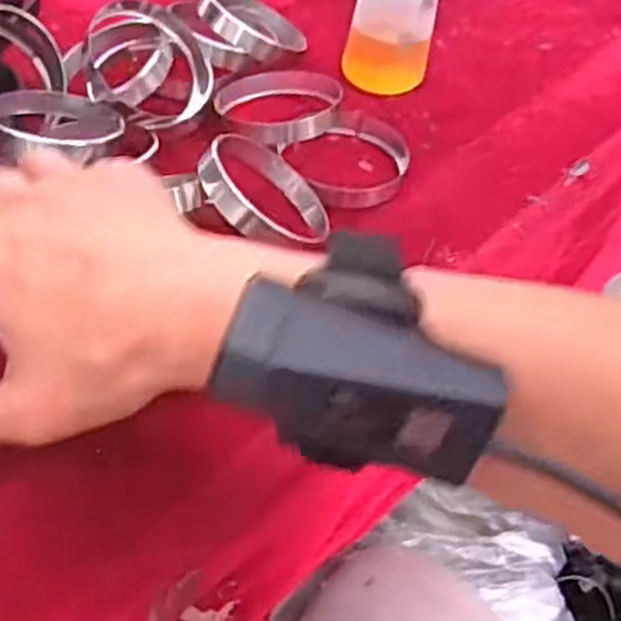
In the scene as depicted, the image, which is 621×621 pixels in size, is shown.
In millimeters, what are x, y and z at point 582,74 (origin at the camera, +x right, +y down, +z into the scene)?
(177, -155, 604)

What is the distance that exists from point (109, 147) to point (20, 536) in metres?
0.209

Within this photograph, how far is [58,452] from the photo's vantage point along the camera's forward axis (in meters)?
0.322

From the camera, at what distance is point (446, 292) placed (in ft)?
0.839

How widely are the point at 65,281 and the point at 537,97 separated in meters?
0.403

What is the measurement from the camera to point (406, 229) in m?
0.458

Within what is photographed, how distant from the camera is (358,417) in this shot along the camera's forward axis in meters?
0.206

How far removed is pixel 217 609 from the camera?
35.0 cm

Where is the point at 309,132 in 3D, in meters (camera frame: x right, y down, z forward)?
(-0.001, -0.099, 0.487)

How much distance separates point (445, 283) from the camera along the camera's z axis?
0.257 metres

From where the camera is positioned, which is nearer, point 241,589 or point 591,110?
point 241,589

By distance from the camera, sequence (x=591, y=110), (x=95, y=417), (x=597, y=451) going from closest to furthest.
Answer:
1. (x=597, y=451)
2. (x=95, y=417)
3. (x=591, y=110)

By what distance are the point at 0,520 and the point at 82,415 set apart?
7.3 centimetres

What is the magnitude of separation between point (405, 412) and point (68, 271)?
124mm

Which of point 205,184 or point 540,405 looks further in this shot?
point 205,184

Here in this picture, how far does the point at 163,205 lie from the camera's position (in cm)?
29.6

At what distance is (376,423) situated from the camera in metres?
0.208

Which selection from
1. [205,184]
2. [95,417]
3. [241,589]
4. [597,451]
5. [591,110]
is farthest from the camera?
[591,110]

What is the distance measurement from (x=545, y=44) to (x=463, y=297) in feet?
1.397

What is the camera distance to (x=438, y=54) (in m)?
0.590

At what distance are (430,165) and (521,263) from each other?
0.271 feet

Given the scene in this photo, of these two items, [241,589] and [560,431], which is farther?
[241,589]

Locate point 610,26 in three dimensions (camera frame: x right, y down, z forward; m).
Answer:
(0.209, -0.199, 0.650)
